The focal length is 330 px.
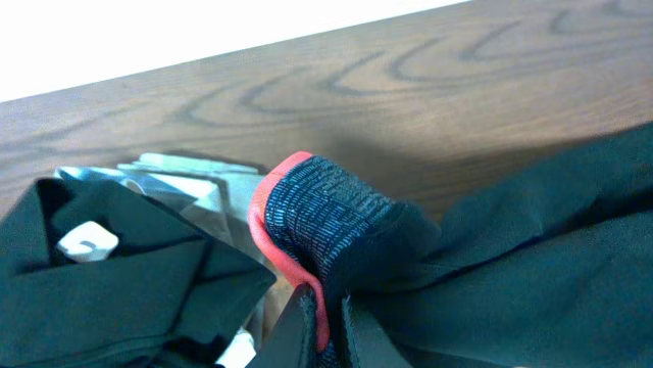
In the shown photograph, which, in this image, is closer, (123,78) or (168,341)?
(168,341)

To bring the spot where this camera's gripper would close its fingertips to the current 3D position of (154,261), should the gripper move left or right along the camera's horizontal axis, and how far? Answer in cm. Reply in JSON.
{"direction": "left", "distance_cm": 12.1}

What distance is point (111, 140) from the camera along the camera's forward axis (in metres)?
0.43

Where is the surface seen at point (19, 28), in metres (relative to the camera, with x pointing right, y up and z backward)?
(-0.371, 0.187, -0.394)

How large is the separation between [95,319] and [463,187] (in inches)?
14.02

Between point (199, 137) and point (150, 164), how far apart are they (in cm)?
8.6

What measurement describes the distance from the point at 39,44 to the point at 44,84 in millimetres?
69

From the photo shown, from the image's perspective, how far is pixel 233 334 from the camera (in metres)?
0.25

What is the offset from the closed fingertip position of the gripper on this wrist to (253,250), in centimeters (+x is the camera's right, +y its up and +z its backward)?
(-7.3, -3.1, -23.0)

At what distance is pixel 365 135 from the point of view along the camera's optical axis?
412 millimetres

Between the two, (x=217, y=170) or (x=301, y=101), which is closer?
(x=217, y=170)

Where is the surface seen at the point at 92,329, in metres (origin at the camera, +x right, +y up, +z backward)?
(-0.148, -0.091, -0.205)

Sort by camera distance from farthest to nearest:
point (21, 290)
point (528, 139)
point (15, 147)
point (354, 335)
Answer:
point (15, 147)
point (528, 139)
point (21, 290)
point (354, 335)

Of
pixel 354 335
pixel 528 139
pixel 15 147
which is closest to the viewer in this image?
pixel 354 335

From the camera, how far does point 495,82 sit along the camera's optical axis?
433 mm

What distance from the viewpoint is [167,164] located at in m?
0.35

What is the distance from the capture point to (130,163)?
16.38 inches

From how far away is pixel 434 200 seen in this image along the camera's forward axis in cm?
37.4

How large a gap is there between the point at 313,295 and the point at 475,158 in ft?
1.18

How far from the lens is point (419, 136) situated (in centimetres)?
40.7

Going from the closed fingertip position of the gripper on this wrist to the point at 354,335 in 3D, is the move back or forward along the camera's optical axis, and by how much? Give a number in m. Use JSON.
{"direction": "back", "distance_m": 0.031}

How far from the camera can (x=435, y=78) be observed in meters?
0.44

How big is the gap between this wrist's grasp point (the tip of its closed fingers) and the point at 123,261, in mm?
193

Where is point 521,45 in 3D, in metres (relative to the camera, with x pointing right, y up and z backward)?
(0.268, 0.193, -0.456)

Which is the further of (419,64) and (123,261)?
(419,64)

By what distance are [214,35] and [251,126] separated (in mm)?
147

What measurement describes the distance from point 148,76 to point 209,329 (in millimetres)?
393
